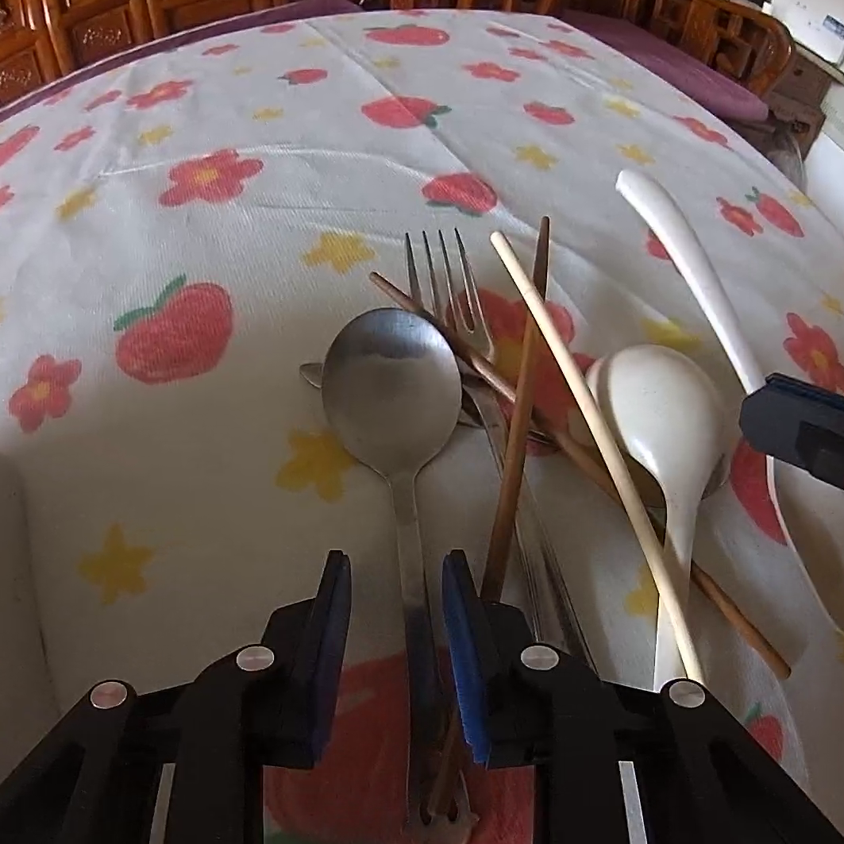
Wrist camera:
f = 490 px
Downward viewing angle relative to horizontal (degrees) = 61
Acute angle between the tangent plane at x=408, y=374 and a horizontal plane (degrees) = 23
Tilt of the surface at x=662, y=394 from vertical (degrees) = 82
